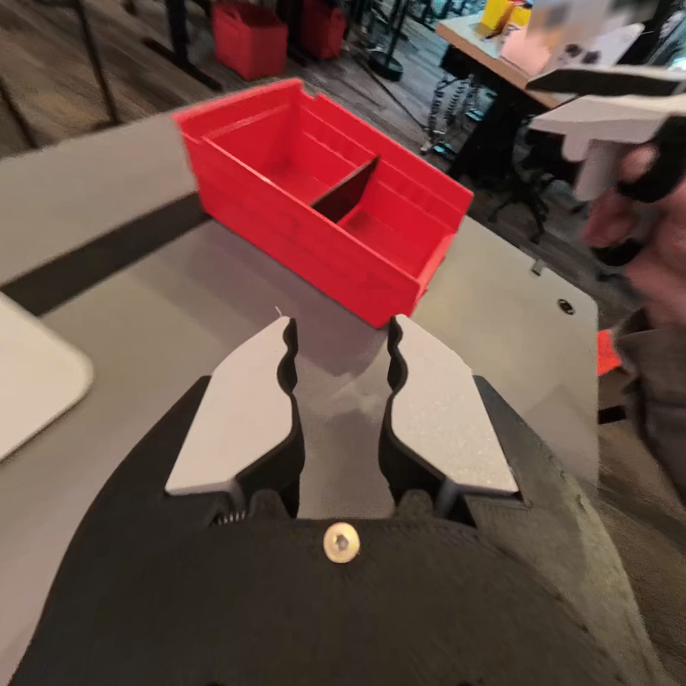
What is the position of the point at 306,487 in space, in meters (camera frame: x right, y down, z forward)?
(-0.032, 0.125, 0.250)

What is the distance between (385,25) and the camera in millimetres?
3474

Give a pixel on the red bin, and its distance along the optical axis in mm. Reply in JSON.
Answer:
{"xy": [308, 237], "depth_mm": 296}

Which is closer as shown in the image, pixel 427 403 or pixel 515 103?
pixel 427 403

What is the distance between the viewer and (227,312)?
306mm

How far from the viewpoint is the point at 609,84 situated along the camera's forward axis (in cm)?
21.1

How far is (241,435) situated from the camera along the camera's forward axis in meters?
0.072

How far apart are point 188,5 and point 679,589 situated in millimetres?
4619

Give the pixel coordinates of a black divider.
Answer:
[345, 197]

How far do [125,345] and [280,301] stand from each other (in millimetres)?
153

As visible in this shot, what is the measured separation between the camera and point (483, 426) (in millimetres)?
74

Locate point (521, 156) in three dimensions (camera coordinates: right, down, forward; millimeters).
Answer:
(1514, -1581, 2441)

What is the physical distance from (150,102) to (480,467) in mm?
2294

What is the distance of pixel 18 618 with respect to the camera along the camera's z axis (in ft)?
0.562

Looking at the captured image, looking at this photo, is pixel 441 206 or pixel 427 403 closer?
pixel 427 403

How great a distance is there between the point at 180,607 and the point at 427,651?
0.035m

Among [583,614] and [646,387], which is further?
[646,387]

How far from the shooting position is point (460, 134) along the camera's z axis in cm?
270.5

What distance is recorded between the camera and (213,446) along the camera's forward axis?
0.227 feet
